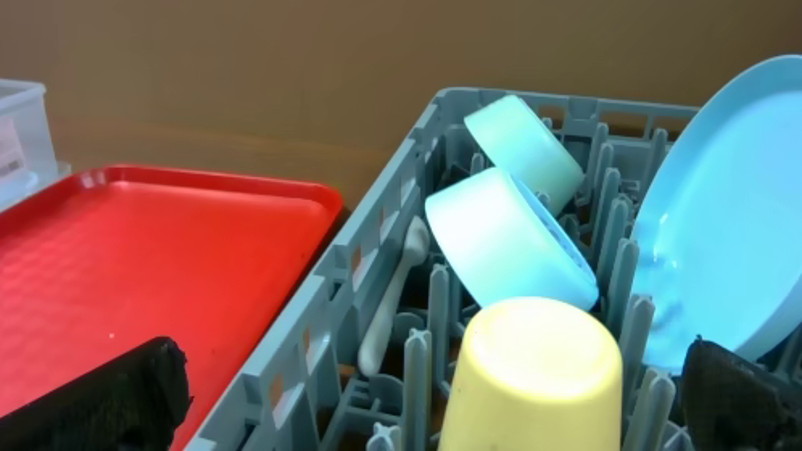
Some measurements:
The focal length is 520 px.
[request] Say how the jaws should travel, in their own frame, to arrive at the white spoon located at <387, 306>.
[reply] 3.1 cm left, 15.0 cm down, 20.2 cm forward
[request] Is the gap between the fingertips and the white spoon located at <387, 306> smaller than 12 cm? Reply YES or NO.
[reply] NO
